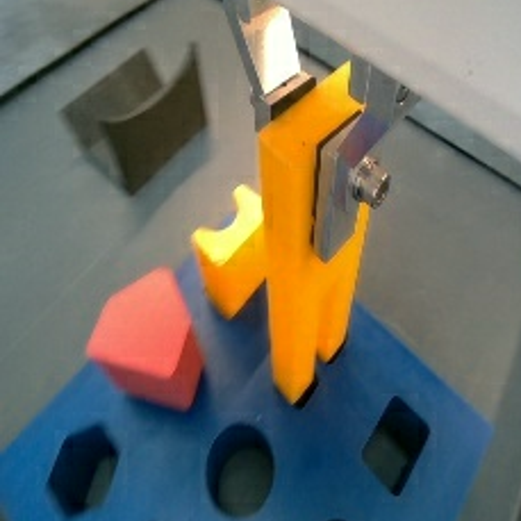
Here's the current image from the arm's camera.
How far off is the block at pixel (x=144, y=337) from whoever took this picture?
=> Its depth is about 0.198 m.
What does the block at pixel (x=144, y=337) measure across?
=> Somewhere near 0.058 m.
